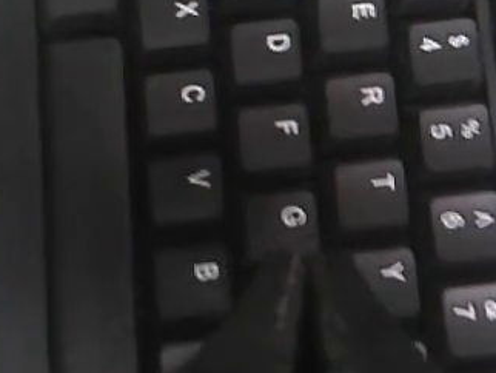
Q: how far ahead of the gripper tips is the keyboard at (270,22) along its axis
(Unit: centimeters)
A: It's 6.3 cm.
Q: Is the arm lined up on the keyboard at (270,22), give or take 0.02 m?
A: no
